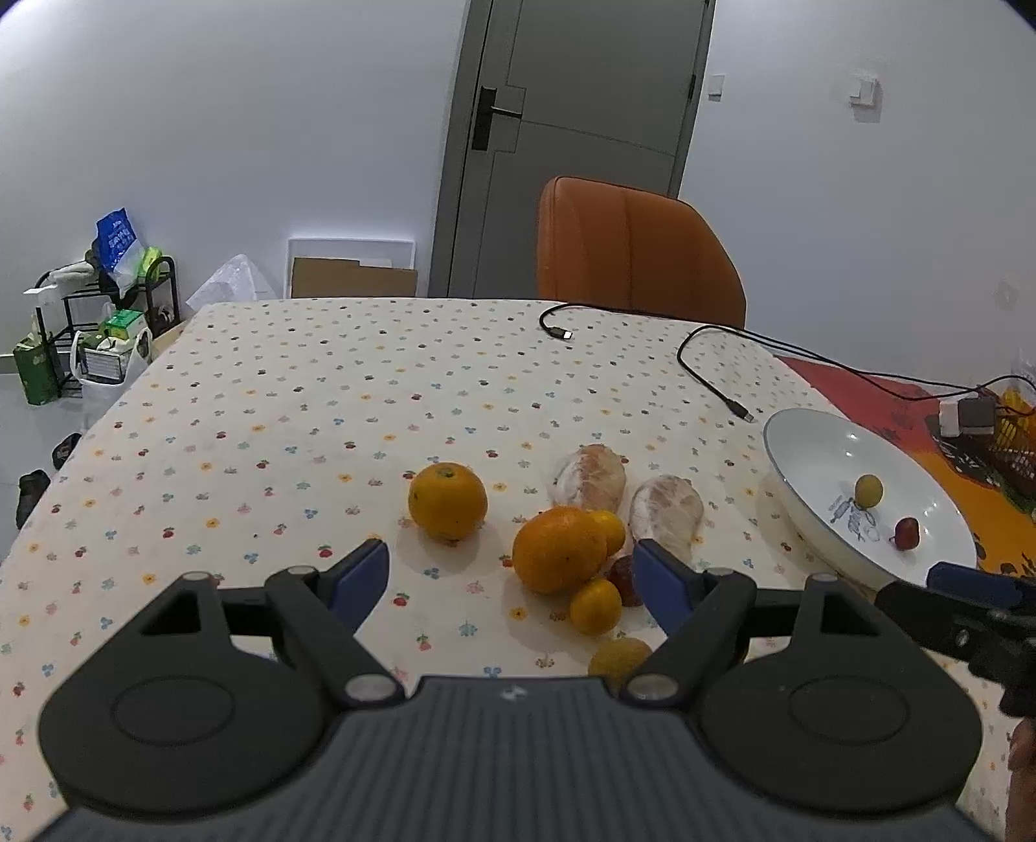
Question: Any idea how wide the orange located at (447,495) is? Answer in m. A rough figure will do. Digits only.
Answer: 0.04

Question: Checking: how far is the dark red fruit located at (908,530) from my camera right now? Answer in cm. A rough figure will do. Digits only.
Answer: 26

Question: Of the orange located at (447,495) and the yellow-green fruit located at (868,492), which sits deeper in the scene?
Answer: yellow-green fruit

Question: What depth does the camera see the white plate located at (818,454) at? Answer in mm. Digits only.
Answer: 344

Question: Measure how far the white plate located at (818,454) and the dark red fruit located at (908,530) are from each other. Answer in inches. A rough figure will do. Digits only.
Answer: 4

